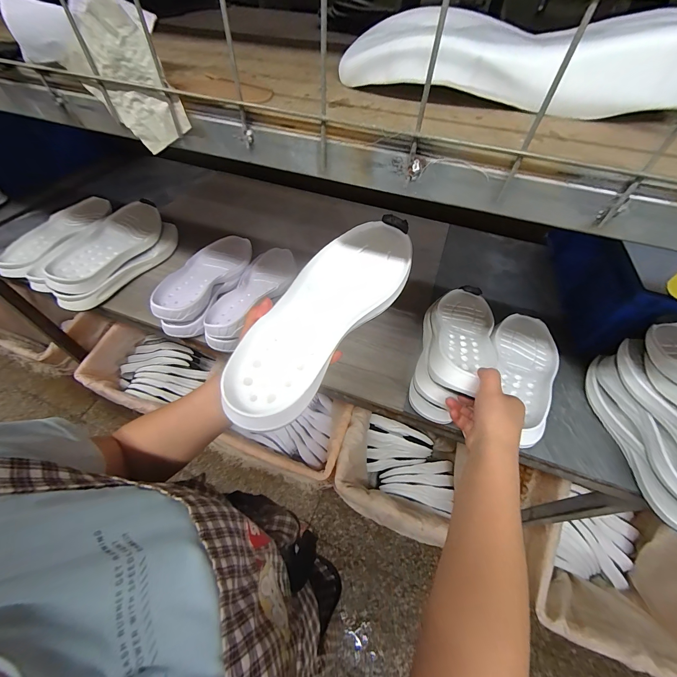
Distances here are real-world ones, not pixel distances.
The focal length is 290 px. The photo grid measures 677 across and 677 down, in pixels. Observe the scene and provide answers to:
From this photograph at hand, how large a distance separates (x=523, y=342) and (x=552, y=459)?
20.3 centimetres

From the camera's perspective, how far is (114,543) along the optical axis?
0.194 metres

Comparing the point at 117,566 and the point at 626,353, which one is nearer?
the point at 117,566

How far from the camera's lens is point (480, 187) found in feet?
0.687

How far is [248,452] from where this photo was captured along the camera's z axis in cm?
87.9

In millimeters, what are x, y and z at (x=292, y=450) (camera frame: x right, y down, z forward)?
(-168, 411, 1076)

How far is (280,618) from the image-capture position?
27.0 cm

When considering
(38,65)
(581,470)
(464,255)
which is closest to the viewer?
(38,65)

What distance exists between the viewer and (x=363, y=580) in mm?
1095

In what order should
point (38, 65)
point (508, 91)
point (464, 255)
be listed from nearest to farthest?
1. point (508, 91)
2. point (38, 65)
3. point (464, 255)

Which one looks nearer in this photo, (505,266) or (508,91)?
(508,91)

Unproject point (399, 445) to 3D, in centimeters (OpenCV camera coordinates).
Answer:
(23.1, 40.9, 112.2)

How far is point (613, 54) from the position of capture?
0.688 feet

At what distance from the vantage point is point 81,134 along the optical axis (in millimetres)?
1000

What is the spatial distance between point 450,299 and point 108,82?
54.9 centimetres

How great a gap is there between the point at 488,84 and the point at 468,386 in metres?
0.304

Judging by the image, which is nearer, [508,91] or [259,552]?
[508,91]

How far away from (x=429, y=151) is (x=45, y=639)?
0.356 m

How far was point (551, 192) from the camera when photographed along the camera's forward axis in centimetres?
19.7

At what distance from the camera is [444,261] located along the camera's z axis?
763 millimetres

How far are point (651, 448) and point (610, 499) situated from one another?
12.3 centimetres

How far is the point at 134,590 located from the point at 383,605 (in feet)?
3.984

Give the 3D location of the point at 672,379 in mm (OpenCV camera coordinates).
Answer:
(470, 57, 413)
